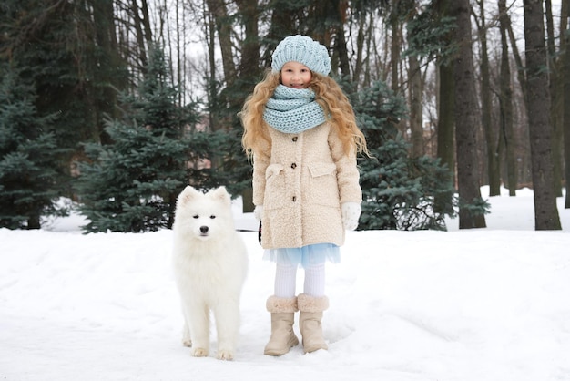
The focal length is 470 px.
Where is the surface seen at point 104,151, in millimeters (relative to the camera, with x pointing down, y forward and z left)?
(-704, 8461, 3287)

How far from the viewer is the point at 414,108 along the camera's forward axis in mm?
16297

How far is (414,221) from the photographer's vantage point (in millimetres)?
8328

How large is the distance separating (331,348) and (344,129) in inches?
65.5

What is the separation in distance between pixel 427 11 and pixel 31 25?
9.51m

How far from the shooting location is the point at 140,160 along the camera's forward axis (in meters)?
8.74

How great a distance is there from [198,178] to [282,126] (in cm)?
655

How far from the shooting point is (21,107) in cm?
1060

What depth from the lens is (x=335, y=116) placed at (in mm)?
3574

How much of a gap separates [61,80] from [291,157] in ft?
36.8

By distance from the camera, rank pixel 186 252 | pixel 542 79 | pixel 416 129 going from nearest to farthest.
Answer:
pixel 186 252
pixel 542 79
pixel 416 129

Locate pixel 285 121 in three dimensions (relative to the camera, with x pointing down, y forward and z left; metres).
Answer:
(-0.51, 3.47, 0.00)

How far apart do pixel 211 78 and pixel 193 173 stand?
3.35 metres

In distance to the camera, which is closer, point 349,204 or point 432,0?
point 349,204

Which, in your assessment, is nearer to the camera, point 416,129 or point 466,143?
point 466,143

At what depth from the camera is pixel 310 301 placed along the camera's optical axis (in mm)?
3590

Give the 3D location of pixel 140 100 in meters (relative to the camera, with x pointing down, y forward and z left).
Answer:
(-1.81, 9.40, 2.92)

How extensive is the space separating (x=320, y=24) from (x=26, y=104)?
690 cm

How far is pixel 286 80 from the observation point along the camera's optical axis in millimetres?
3672

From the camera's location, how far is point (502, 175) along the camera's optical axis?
38312mm

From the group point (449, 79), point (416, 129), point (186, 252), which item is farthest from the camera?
point (416, 129)

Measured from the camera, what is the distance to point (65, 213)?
11133 millimetres

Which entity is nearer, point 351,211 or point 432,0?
point 351,211
